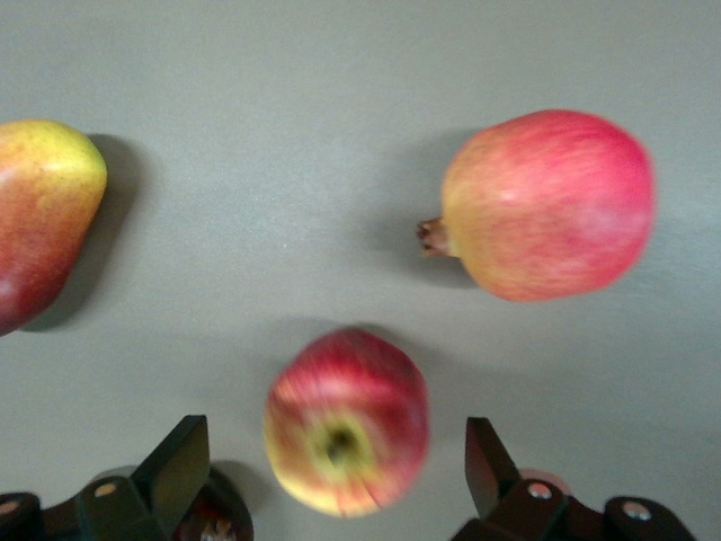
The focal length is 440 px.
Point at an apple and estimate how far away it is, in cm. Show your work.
Position in the image: (346, 419)
Edges: (264, 423), (428, 423)
Apparent size = 428 − 264 = 164 px
Real size ≈ 6.4 cm
Depth = focal length × real size ÷ apparent size = 440 × 6.4 ÷ 164 = 17.2 cm
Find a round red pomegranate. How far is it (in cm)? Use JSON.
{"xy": [549, 205], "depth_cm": 14.0}
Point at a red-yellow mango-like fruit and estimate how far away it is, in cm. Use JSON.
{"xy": [39, 220], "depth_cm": 18.9}
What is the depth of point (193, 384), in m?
0.236
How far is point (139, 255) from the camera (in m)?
0.230
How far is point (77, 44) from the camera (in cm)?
22.1
